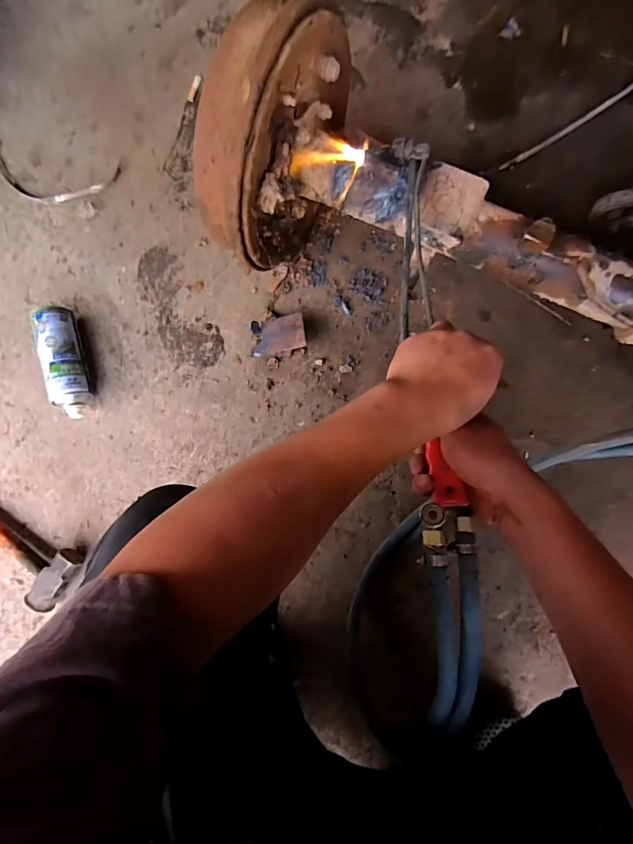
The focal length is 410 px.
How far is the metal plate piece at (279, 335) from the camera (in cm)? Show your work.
Opposite edges: (253, 334), (305, 334)
Physical size ≈ 8.9 cm
Size in pixels = 305 − 253 = 52 px
Depth = focal length × physical size ÷ size in pixels = 410 × 8.9 ÷ 52 = 70.2 cm
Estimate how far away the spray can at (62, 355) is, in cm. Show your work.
Opposite edges: (49, 305), (76, 419)
Physical size ≈ 19.9 cm
Size in pixels = √((76 − 49)² + (419 − 305)²) = 117 px
Depth = focal length × physical size ÷ size in pixels = 410 × 19.9 ÷ 117 = 69.7 cm
